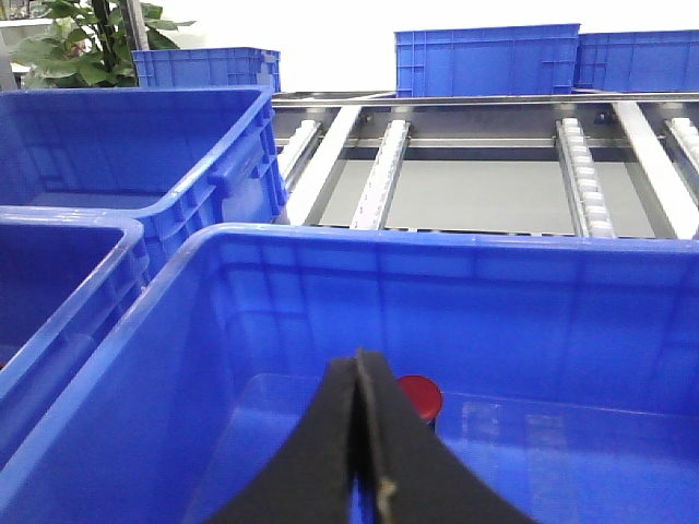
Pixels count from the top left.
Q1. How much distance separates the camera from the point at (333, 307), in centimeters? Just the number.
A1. 43.6

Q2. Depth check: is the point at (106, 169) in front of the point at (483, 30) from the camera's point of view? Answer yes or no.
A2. Yes.

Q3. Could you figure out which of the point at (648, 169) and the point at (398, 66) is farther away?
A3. point at (398, 66)

